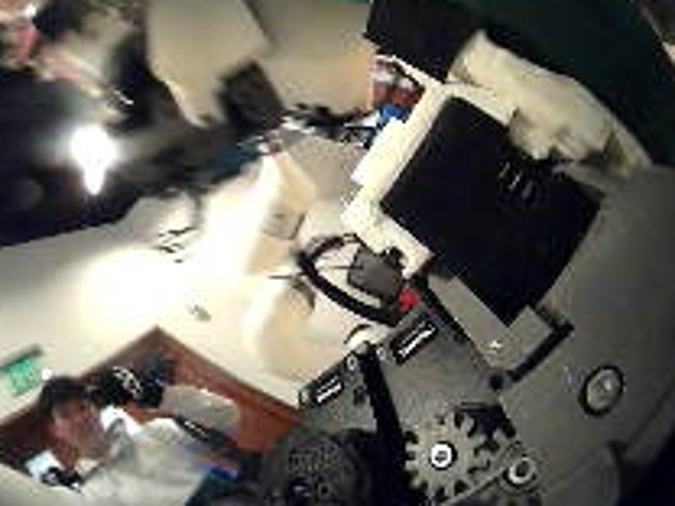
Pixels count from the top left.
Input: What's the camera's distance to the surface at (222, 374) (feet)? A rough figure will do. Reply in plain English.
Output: The estimated depth of the surface at (222, 374) from the camera is 5 ft.
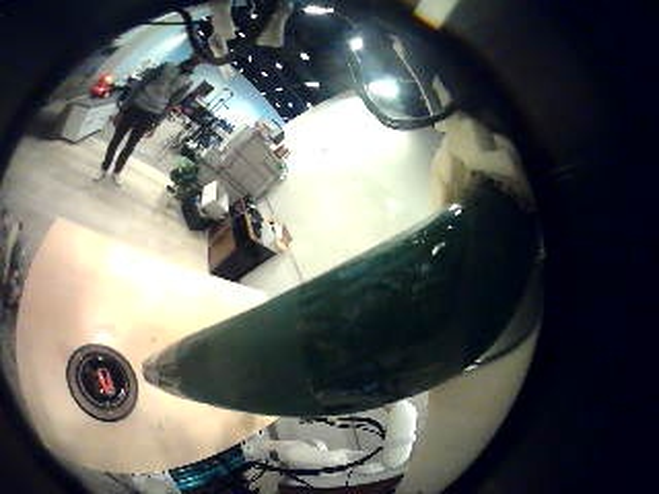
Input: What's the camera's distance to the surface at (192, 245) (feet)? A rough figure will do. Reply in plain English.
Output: The estimated depth of the surface at (192, 245) from the camera is 6 ft.
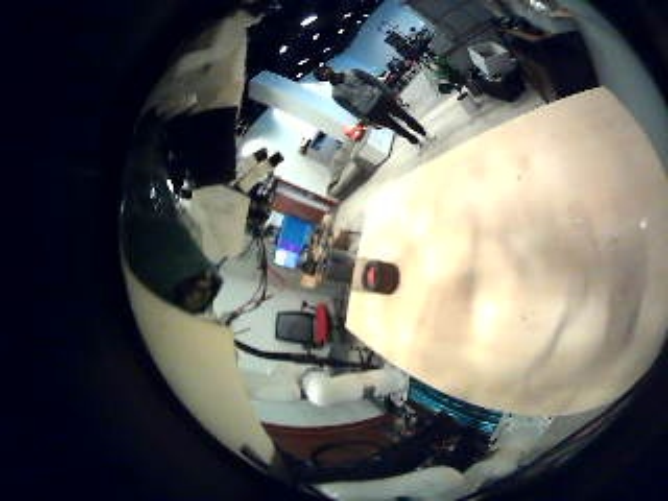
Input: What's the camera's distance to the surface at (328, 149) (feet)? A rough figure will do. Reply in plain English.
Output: The estimated depth of the surface at (328, 149) from the camera is 13 ft.
